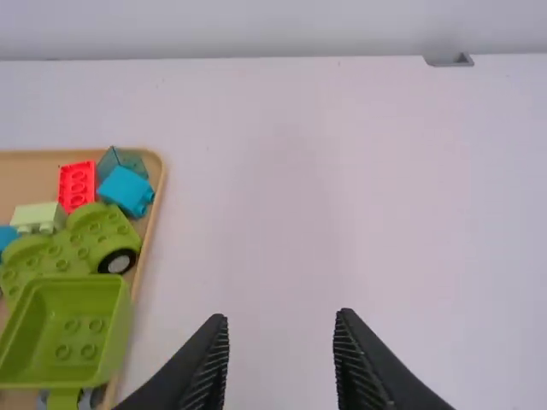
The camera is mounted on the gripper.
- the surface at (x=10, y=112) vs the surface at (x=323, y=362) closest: the surface at (x=323, y=362)
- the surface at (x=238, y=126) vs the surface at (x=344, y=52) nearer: the surface at (x=238, y=126)
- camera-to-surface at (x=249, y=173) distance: 33 centimetres
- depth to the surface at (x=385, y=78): 44 centimetres
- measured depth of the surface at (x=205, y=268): 27 centimetres
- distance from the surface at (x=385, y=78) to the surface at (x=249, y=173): 24 centimetres
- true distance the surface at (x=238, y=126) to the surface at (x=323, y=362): 26 centimetres
